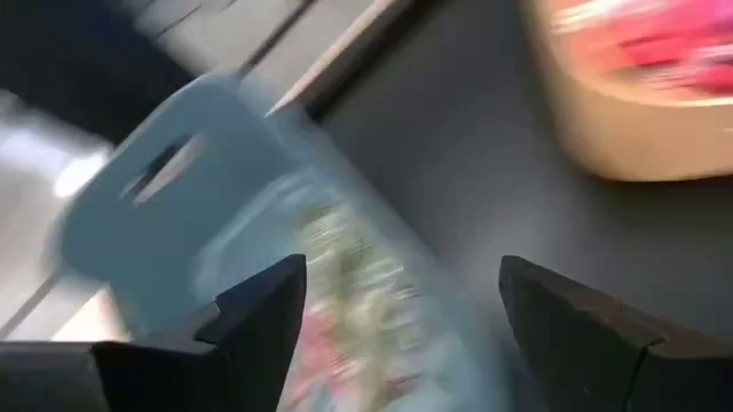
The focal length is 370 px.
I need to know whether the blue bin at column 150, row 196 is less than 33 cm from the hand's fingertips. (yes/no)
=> yes
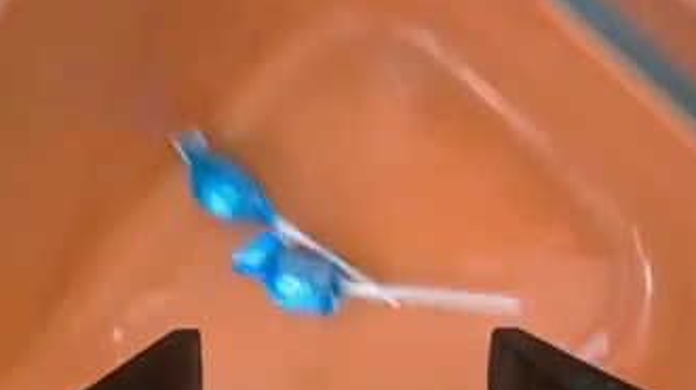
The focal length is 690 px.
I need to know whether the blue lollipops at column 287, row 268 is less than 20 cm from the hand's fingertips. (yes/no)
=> yes
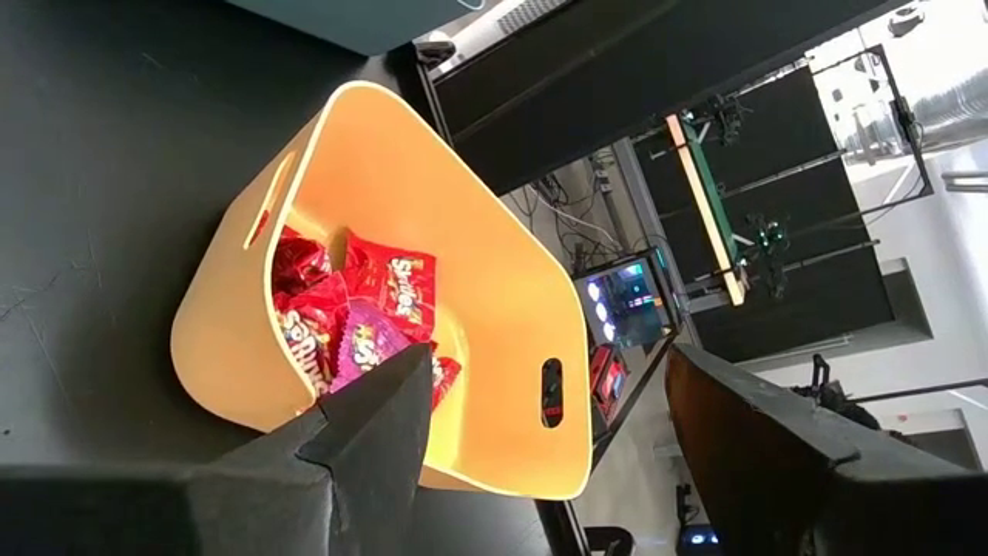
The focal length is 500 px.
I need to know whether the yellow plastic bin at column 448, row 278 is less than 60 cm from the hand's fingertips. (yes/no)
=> yes
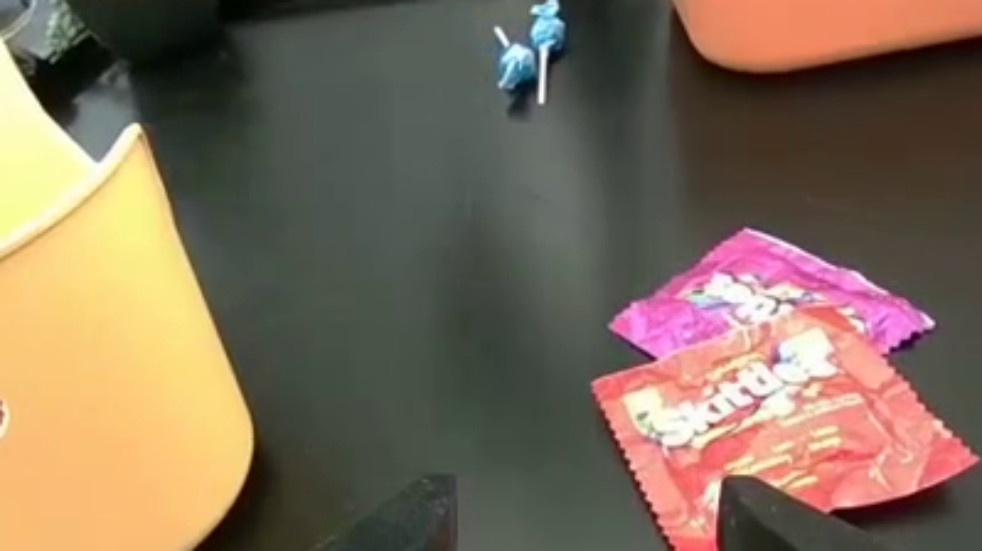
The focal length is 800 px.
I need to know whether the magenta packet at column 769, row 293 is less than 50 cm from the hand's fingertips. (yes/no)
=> yes
